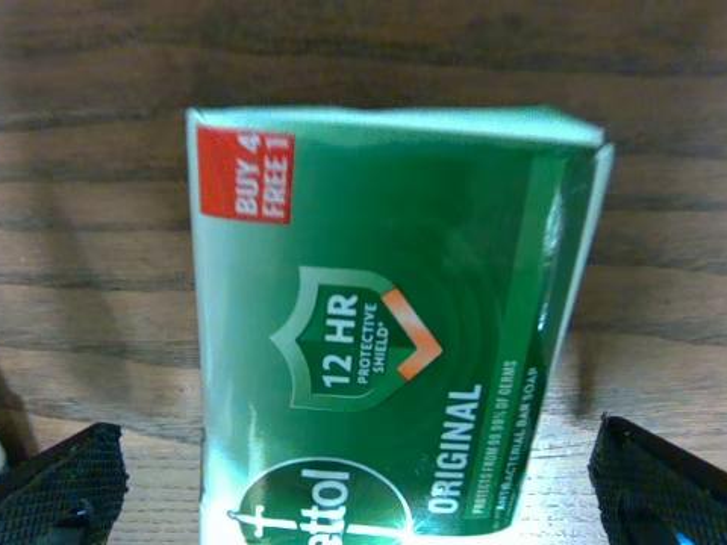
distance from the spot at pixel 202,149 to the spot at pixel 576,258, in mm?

roughly 50 millimeters

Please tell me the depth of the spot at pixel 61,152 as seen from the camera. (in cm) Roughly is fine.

roughly 9 centimeters

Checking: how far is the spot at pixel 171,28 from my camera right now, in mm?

roughly 80 millimeters

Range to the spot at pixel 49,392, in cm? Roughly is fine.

roughly 10 centimeters

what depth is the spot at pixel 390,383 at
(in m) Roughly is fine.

roughly 0.07 meters

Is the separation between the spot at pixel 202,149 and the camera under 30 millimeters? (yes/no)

no

